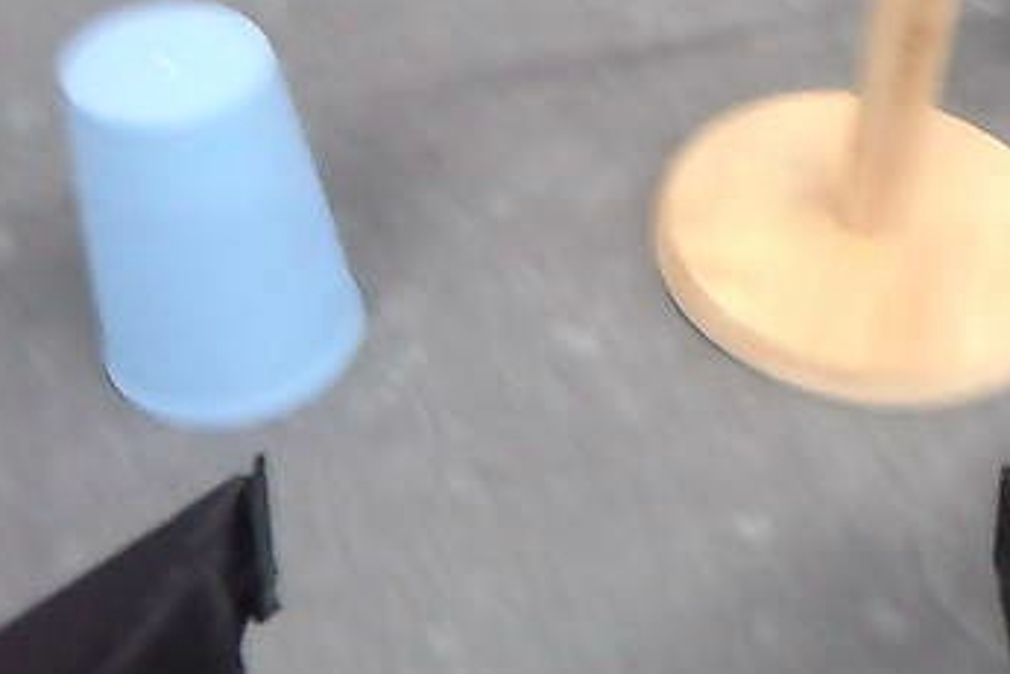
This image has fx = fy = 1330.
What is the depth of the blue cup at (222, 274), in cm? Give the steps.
Real span ≈ 13.1 cm
Opposite edges: (176, 2), (248, 421)
Span in pixels = sqrt((248 - 176)^2 + (421 - 2)^2) = 425 px
Depth = focal length * real span / span in pixels = 1330 * 13.1 / 425 = 41.0 cm
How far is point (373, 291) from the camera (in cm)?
46.4
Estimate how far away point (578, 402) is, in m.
0.428
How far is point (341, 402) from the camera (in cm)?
42.7
